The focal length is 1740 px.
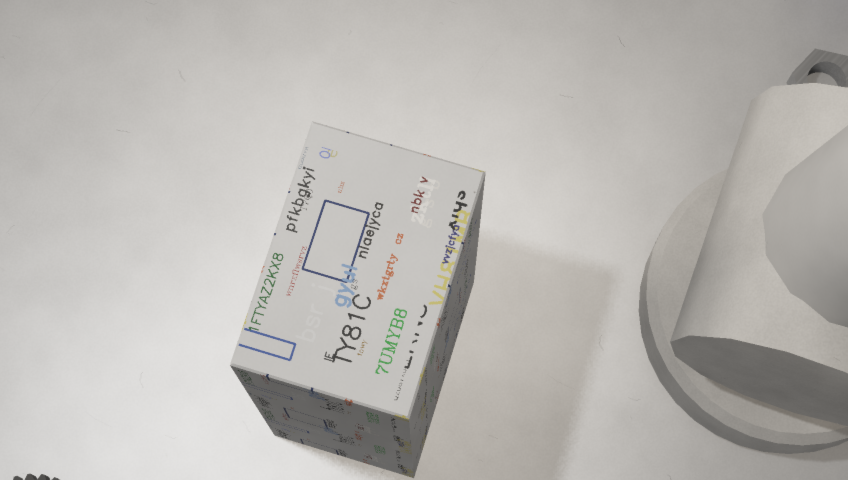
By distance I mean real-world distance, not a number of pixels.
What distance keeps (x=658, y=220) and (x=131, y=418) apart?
9.35 inches

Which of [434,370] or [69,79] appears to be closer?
[434,370]

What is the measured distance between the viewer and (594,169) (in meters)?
0.748

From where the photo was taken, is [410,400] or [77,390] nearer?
[410,400]

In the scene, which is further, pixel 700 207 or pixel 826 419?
pixel 700 207

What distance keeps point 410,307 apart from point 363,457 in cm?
15.1

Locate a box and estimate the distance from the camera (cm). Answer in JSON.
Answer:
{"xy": [361, 298], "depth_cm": 56.4}

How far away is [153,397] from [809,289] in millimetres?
286

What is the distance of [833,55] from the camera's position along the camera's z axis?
0.746 metres

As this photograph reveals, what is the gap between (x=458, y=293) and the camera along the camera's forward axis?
633mm

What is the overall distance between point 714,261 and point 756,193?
1.12 inches

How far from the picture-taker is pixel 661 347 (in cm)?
69.6

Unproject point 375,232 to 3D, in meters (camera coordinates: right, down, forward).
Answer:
(-0.016, -0.002, 0.570)

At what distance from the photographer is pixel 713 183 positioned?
71.1 centimetres

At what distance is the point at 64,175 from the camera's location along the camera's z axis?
74.9 centimetres

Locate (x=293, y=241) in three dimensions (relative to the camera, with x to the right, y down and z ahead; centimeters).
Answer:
(-4.3, 0.0, 56.9)

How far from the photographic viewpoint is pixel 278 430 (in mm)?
697

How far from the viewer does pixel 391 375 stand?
0.558 meters
